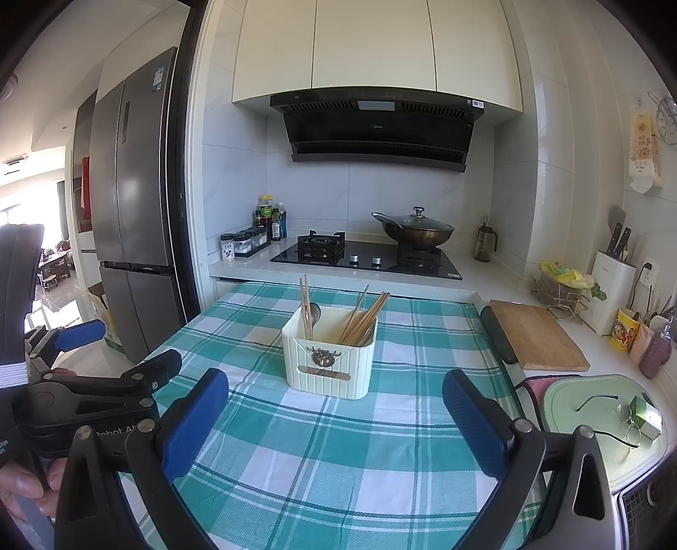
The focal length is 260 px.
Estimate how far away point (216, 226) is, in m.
0.996
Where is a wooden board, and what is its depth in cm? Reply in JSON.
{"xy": [541, 344], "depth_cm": 45.6}
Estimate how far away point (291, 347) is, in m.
0.436
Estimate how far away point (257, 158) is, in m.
1.206
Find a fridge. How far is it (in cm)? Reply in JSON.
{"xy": [127, 163], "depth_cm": 82.1}
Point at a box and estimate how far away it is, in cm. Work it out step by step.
Location: (318, 365)
Edge pixels: (283, 343), (372, 357)
Size in the image = sqrt((372 - 283)^2 + (357 - 343)^2) = 90 px
Physical size ≈ 15.3 cm
Depth = focal length * physical size / size in the image = 260 * 15.3 / 90 = 44.2 cm
